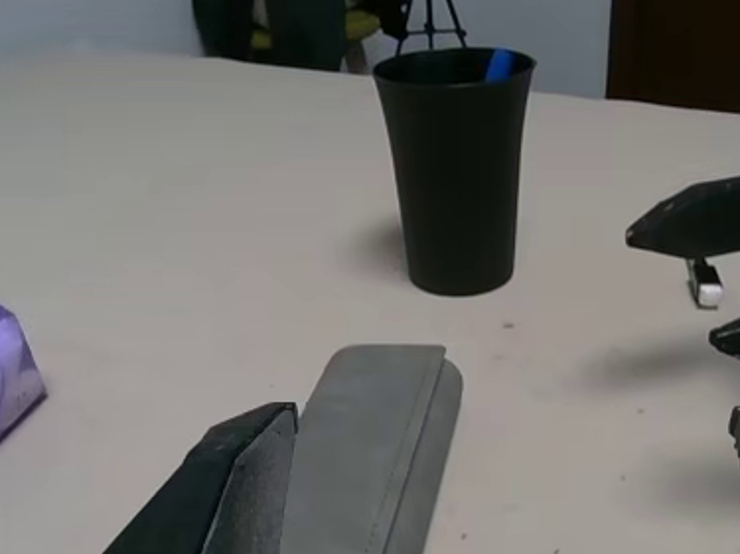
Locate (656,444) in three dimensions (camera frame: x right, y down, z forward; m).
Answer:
(0.112, 0.065, 0.291)

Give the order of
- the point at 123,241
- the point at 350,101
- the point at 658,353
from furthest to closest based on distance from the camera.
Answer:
the point at 350,101, the point at 123,241, the point at 658,353

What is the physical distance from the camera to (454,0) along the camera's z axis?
7.748ft

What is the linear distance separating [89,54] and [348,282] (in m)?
0.86

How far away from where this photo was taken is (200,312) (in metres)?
0.43

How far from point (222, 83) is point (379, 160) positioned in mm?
360

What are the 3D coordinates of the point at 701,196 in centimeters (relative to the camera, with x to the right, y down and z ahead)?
(11.8, -2.9, 26.9)

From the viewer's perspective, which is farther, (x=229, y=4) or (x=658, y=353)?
(x=229, y=4)

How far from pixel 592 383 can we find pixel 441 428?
0.266 feet

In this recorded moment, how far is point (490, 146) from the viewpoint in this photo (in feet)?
1.22

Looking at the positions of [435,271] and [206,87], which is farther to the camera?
[206,87]

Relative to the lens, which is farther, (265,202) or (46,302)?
(265,202)

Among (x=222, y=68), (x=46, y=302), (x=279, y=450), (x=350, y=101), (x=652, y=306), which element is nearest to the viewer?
(x=279, y=450)

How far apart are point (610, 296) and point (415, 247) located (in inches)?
4.16

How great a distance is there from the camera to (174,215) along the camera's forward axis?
0.56 m

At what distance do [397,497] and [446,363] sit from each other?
0.255 ft

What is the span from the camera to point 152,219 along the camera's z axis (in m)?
0.56

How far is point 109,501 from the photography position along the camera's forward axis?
0.30 metres

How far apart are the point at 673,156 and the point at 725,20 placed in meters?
1.59

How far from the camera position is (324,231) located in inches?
19.95

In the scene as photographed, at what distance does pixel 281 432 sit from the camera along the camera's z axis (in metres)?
0.11

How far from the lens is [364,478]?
25.2 cm

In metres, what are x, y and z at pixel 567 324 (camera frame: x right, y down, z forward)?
(0.097, 0.023, 0.376)
